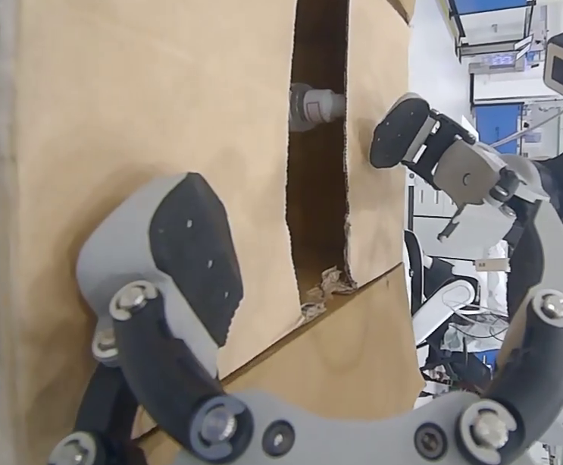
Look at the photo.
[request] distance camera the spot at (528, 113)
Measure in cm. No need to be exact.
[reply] 535 centimetres
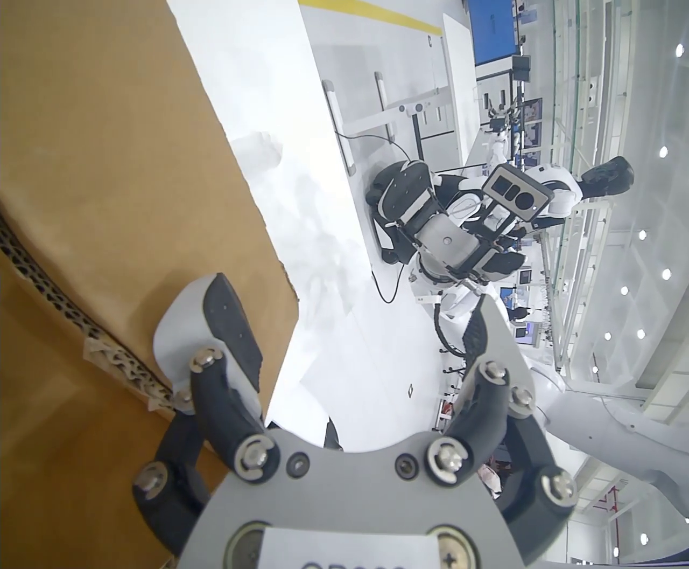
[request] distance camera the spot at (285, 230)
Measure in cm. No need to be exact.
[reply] 35 centimetres
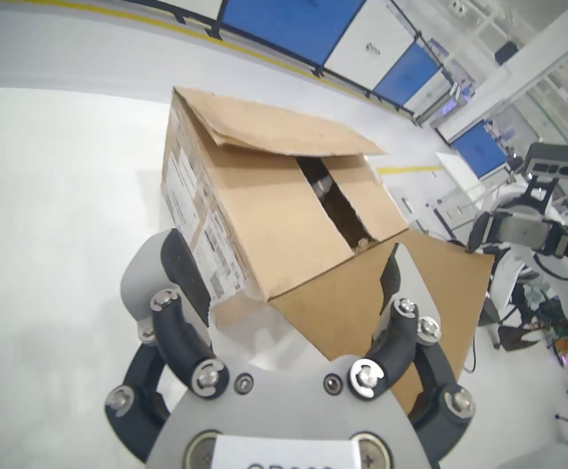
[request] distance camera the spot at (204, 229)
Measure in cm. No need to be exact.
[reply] 23 centimetres
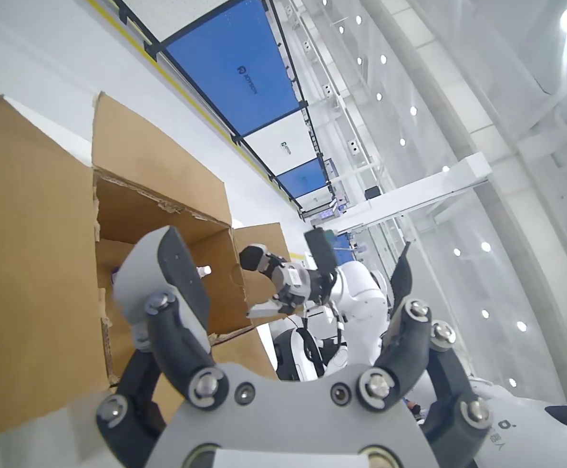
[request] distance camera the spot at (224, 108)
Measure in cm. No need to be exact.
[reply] 275 centimetres
